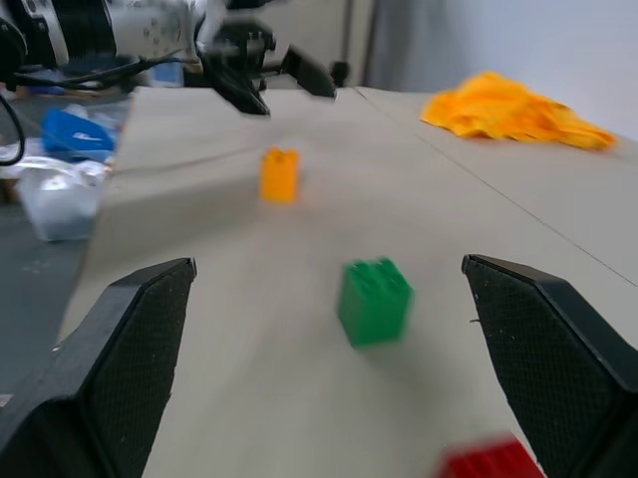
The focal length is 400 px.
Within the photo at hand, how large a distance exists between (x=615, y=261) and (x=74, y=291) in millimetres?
405

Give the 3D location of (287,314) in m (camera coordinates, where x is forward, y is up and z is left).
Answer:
(0.241, -0.047, 0.017)

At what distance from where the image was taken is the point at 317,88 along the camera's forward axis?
390 millimetres

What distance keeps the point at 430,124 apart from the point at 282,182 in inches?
14.67

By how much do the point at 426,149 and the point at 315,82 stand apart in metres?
0.202

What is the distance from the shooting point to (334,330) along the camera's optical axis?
0.233 meters

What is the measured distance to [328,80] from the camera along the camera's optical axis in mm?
388

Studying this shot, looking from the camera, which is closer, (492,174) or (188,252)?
(188,252)

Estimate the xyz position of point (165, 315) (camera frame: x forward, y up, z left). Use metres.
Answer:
(0.082, -0.016, 0.031)

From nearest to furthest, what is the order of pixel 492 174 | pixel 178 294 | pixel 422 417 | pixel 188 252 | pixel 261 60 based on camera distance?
pixel 178 294 → pixel 422 417 → pixel 188 252 → pixel 261 60 → pixel 492 174

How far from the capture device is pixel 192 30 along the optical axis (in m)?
0.346

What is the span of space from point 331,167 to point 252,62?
13.7 cm

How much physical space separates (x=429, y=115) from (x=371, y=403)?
1.836 feet

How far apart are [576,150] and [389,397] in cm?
56.6

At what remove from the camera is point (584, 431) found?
0.201ft

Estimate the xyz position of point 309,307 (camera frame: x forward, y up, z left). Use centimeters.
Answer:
(24.8, -4.4, 0.3)

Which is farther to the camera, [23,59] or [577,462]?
[23,59]

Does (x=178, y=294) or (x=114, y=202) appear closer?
(x=178, y=294)

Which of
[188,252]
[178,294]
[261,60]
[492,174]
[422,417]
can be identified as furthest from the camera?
[492,174]

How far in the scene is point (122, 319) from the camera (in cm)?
6.6

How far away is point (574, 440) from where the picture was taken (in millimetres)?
63

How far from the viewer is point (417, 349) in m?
0.225

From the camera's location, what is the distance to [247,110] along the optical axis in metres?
0.353
